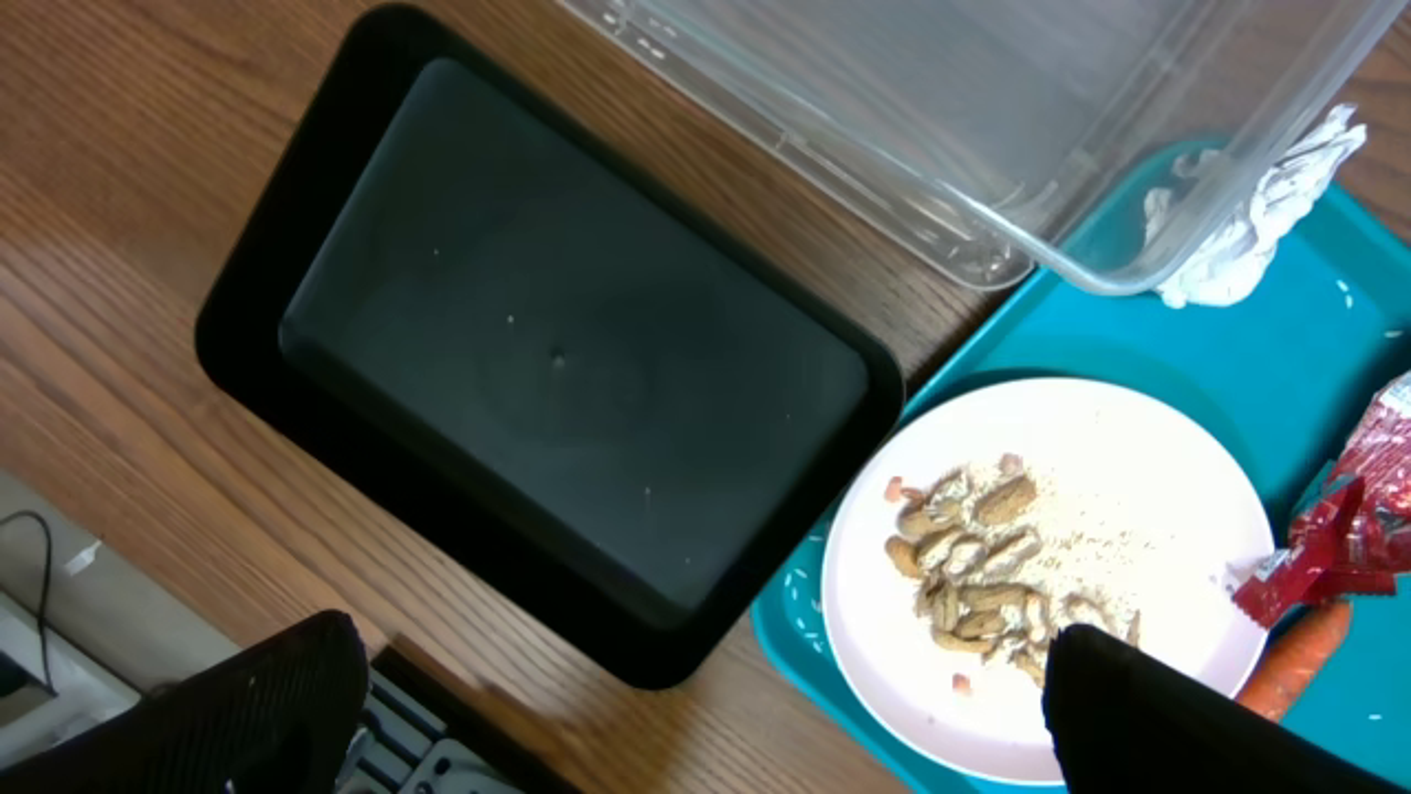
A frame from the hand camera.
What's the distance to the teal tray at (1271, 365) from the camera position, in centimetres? 30.0 centimetres
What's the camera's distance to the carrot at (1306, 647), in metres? 0.302 metres
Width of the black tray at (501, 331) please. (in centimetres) 27.3 centimetres
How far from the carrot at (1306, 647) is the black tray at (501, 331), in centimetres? 37.9 centimetres
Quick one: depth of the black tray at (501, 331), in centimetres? 33.6 centimetres
